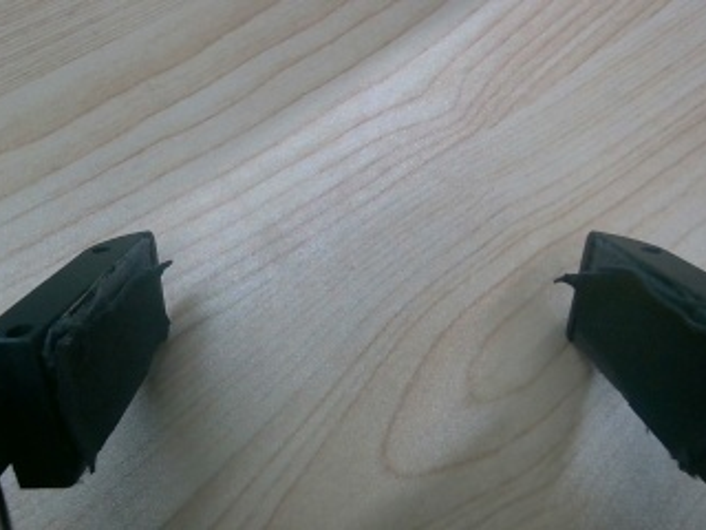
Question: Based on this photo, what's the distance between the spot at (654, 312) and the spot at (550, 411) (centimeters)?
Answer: It's about 3.5 centimeters.

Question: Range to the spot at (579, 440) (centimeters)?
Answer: Approximately 9.8 centimeters.

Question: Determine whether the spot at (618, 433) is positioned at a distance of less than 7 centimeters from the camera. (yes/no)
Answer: No

